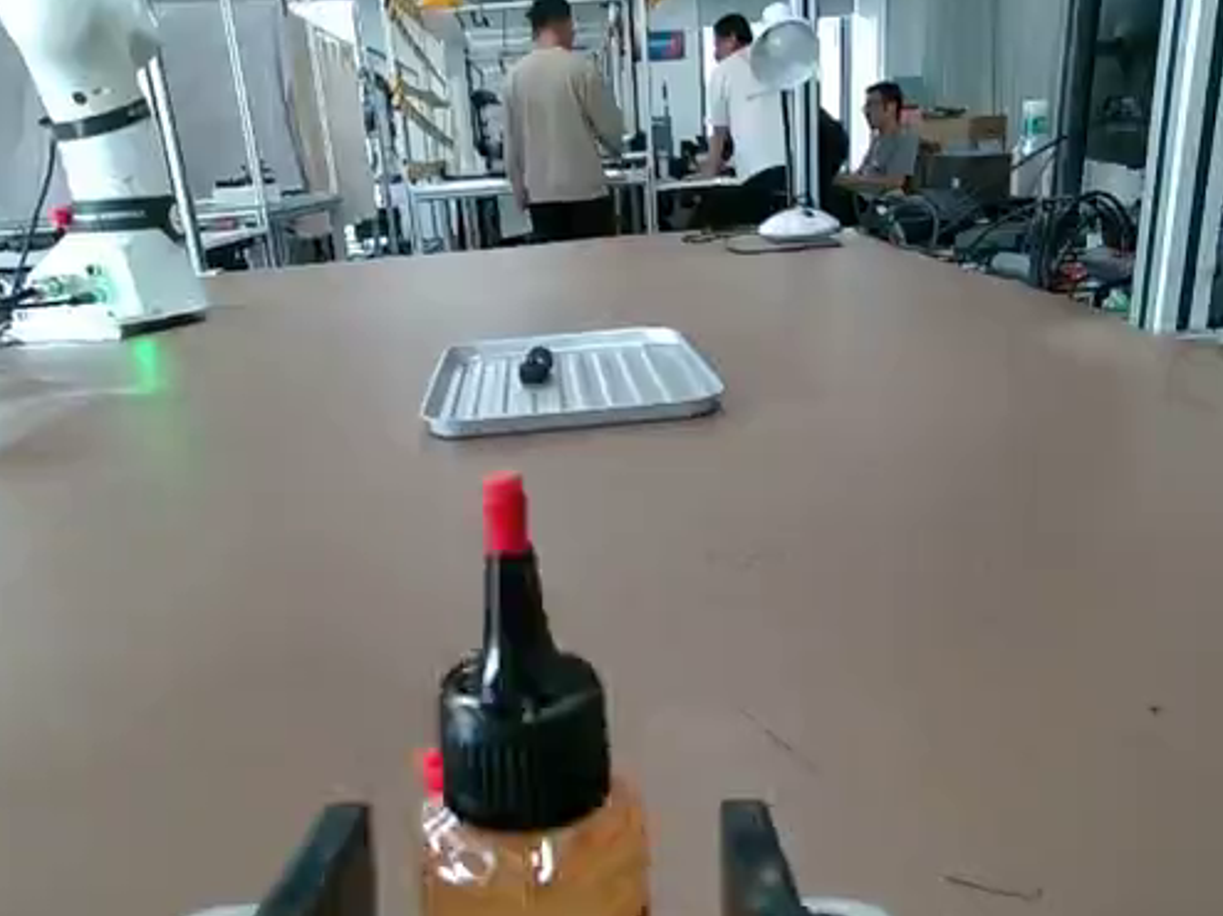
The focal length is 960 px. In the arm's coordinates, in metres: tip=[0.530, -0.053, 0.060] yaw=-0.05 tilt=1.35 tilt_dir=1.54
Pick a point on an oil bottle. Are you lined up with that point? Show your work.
Oil bottle: at (553, 902)
Where the gripper would land, going straight down: below the picture
Error right in the picture ≈ 0.003 m
Error up in the picture ≈ -0.034 m (measured parallel to the ground, though from here the point appears above the landing spot)
Picture right, in the arm's axes = (cos(yaw), sin(yaw)) = (cos(-0.05), sin(-0.05)) = (0.999, -0.050)
Picture up, in the arm's axes = (-sin(yaw), cos(yaw)) = (0.050, 0.999)
Move = error right * picture right + error up * picture up = 0.003 * (0.999, -0.050) + (-0.034) * (0.050, 0.999) = (0.001, -0.034) m
Goal = tip + move = (0.530, -0.053) + (0.001, -0.034) = (0.531, -0.087) m
Distance to move = sqrt(0.001^2 + (-0.034)^2) = 0.034 m
Lined up (within 0.02 m)? 0.034 >= 0.02, so no
